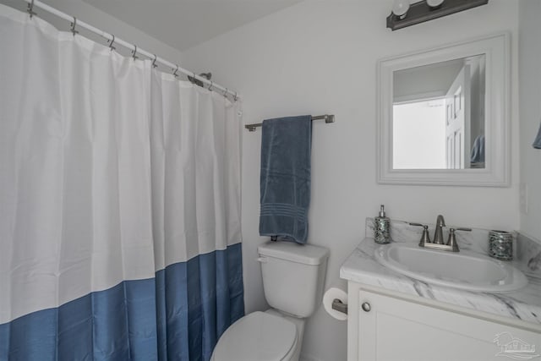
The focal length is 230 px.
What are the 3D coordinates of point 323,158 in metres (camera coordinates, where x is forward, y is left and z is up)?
(1.42, -0.33, 0.14)

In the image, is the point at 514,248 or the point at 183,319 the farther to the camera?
the point at 183,319

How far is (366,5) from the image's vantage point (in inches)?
50.3

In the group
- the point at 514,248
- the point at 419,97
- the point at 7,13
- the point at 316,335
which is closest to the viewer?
the point at 7,13

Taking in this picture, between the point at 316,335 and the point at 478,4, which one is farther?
the point at 316,335

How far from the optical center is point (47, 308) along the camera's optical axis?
84 cm

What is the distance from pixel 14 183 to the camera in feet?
2.56

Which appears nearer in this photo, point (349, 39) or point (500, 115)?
point (500, 115)

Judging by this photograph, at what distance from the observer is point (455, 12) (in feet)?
3.34

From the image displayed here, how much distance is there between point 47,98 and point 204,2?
3.70 ft

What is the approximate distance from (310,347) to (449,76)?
5.71 ft

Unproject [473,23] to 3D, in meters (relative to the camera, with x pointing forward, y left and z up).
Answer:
(1.05, -0.93, 0.72)

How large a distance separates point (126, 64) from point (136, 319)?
1.18 m

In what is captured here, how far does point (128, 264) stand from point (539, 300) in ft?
4.79

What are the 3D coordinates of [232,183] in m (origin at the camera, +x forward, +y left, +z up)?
(1.68, 0.28, -0.02)

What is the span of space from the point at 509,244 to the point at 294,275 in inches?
38.1

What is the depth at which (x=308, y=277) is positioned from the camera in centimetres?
130

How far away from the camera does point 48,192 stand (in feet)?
2.78

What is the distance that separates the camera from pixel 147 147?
1.10 meters

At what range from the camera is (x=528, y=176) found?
0.90 meters

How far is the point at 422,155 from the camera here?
3.79 feet

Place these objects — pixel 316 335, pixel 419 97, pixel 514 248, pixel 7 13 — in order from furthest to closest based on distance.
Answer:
pixel 316 335, pixel 419 97, pixel 514 248, pixel 7 13

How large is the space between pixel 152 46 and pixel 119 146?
126cm
